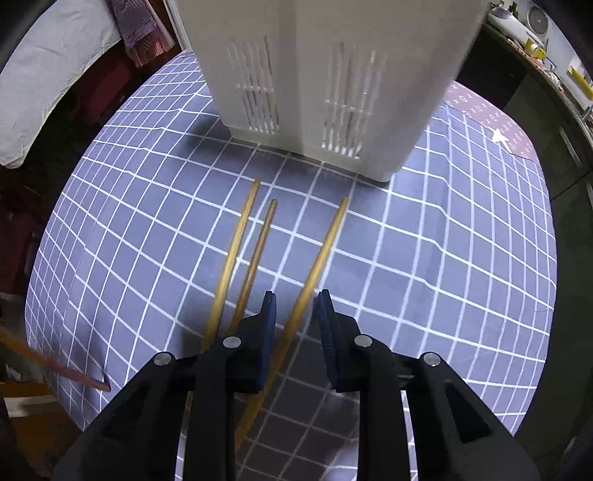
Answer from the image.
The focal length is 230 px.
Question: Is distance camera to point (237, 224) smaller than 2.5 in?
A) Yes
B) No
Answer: B) No

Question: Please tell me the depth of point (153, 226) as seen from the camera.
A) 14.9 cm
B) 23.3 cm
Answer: A) 14.9 cm

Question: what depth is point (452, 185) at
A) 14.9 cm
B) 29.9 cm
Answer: A) 14.9 cm

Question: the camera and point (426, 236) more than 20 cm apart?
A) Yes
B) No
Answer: B) No

